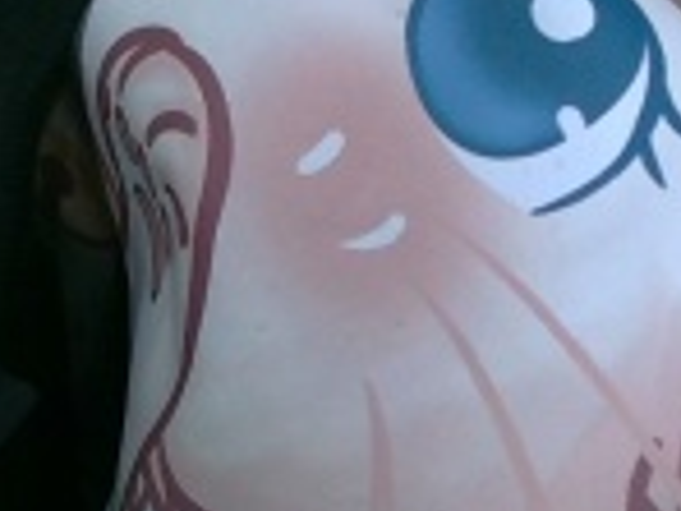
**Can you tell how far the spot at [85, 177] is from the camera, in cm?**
Somewhere near 9.4 cm.

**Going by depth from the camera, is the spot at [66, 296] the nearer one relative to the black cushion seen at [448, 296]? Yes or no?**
No

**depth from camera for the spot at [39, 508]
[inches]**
Estimated at 4.1 in.

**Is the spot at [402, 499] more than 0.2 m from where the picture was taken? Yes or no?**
No

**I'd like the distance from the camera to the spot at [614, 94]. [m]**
I'd estimate 0.083 m.

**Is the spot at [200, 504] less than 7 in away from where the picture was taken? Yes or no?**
Yes

